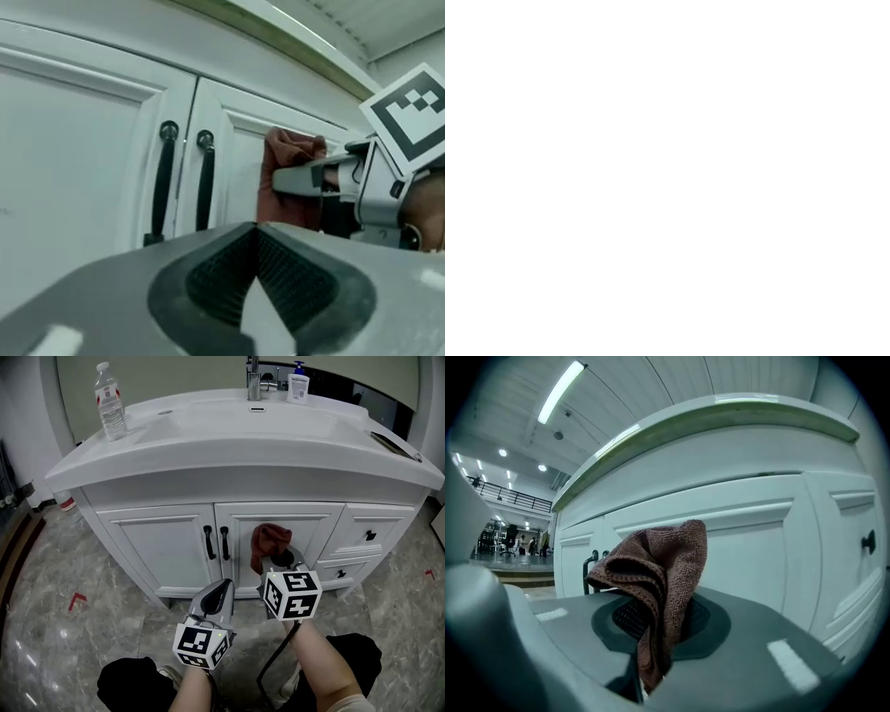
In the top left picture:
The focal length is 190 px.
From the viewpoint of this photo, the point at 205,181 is 17.1 centimeters away.
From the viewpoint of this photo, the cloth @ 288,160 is 17.0 centimeters away.
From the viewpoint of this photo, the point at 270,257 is 10.3 centimeters away.
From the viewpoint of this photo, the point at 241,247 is 10.5 centimeters away.
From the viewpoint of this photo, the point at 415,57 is 139.7 centimeters away.
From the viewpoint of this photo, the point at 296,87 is 25.0 centimeters away.
